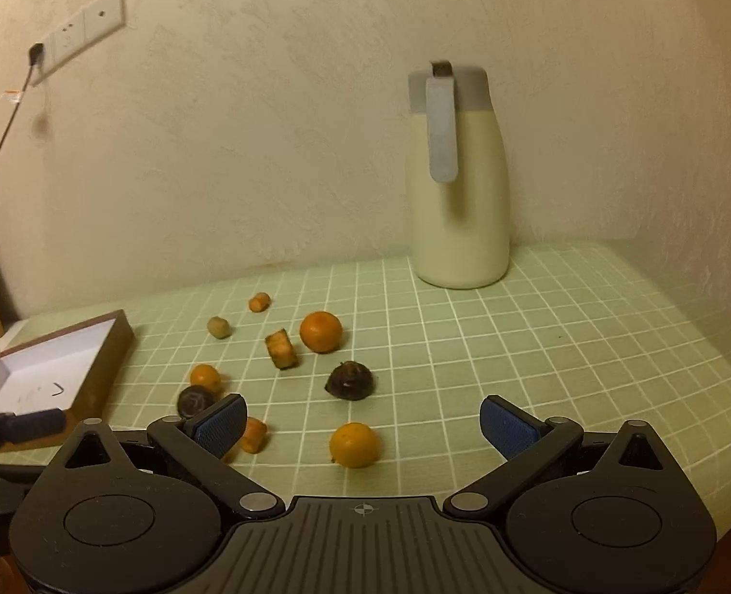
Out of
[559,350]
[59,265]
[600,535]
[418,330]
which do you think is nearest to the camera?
[600,535]

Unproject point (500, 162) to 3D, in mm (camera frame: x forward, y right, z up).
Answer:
(373, 154, 155)

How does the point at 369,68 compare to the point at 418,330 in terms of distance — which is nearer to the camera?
the point at 418,330

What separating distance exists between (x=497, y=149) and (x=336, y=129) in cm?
22.8

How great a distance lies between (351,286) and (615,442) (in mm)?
426

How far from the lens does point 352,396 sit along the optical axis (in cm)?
29.8

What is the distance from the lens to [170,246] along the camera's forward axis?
55.4 cm

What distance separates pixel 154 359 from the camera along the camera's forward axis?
392mm

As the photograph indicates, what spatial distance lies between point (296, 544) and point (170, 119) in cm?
58.9

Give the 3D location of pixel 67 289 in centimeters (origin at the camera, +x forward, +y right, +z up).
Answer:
(58.2, -64.3, 2.4)

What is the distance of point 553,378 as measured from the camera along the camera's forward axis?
0.940ft

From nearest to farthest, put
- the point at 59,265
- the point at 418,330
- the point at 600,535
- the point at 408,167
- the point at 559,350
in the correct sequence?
1. the point at 600,535
2. the point at 559,350
3. the point at 418,330
4. the point at 408,167
5. the point at 59,265

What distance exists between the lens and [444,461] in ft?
0.770

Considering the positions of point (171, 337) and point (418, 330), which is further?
point (171, 337)

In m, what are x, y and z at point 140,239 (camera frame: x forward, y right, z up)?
(0.545, -0.397, 0.105)

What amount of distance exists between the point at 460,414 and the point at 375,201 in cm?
35.1

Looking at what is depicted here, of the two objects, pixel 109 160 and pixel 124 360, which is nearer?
pixel 124 360

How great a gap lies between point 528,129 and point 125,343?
0.655 metres

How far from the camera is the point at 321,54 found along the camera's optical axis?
417 mm

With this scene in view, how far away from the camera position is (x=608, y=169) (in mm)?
480

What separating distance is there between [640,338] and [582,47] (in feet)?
1.457

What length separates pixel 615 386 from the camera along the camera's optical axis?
10.24 inches

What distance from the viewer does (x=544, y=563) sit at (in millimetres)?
38
